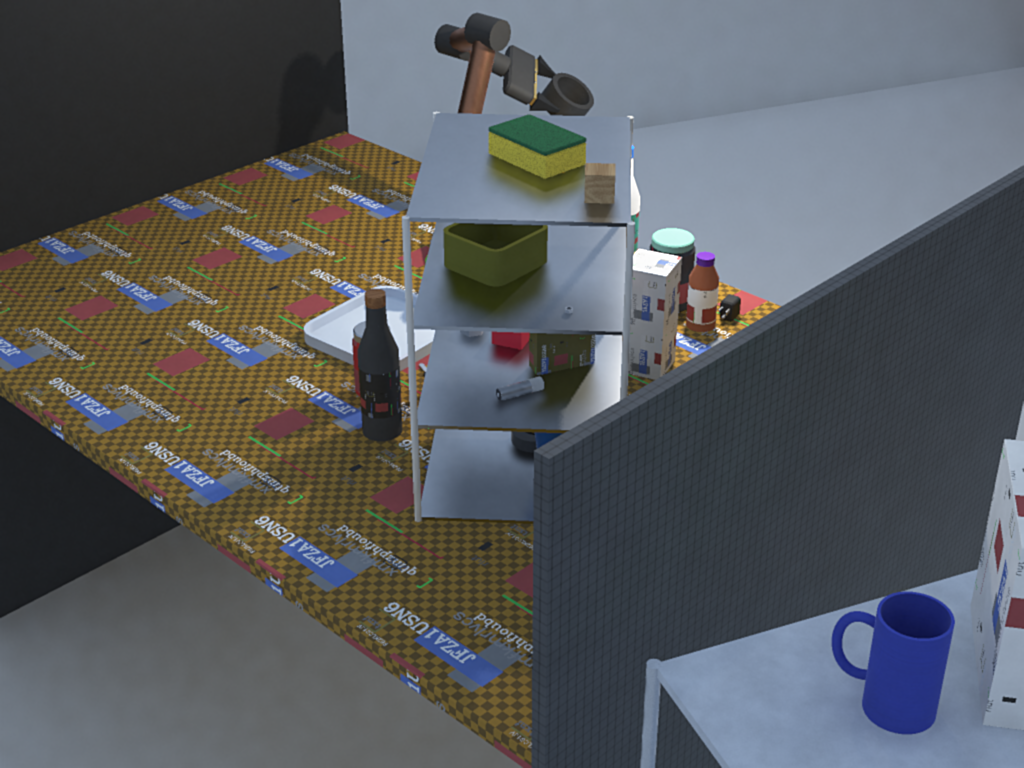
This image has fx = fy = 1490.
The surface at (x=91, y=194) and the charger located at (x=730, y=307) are one hundred twenty-four centimetres apart.
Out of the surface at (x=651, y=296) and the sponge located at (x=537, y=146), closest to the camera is the sponge located at (x=537, y=146).
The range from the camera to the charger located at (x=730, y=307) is two hundred forty-nine centimetres.
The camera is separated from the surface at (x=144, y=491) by two hundred eleven centimetres.
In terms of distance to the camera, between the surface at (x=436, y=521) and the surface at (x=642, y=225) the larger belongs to the surface at (x=642, y=225).
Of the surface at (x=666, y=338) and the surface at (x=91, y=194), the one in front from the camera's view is the surface at (x=666, y=338).
